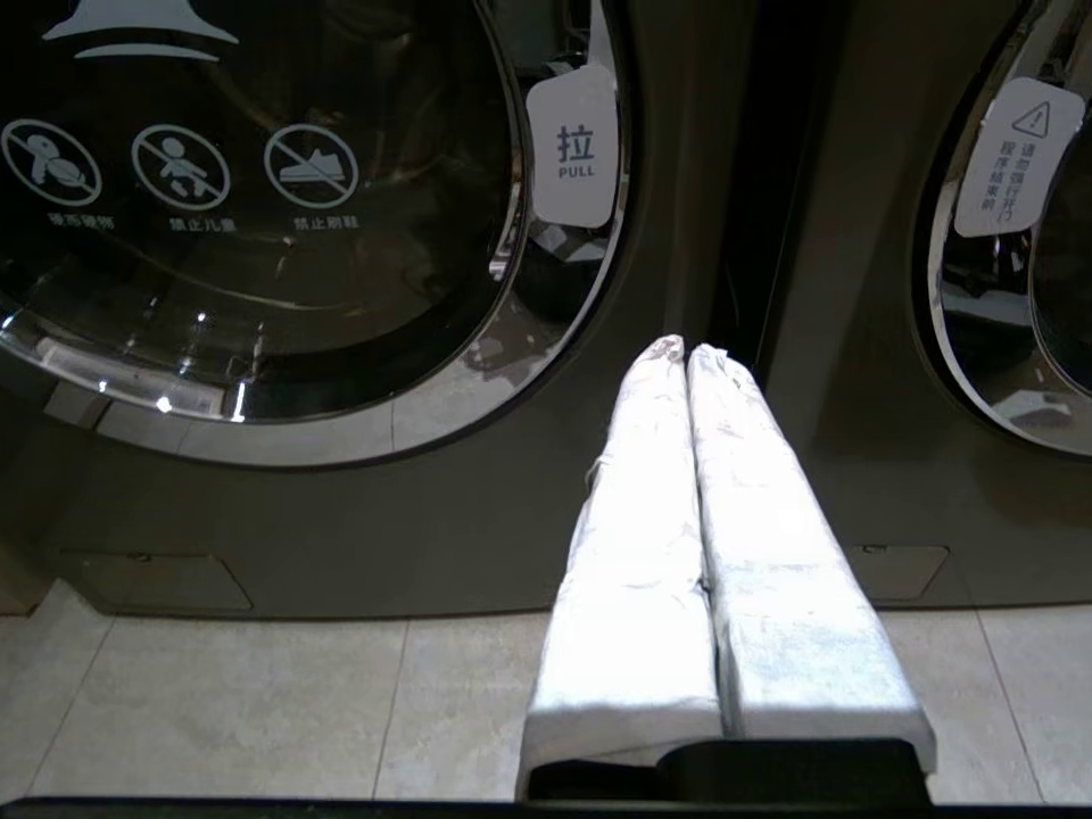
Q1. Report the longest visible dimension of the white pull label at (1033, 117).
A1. 9.1 centimeters

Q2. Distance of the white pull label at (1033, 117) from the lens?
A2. 42.1 centimeters

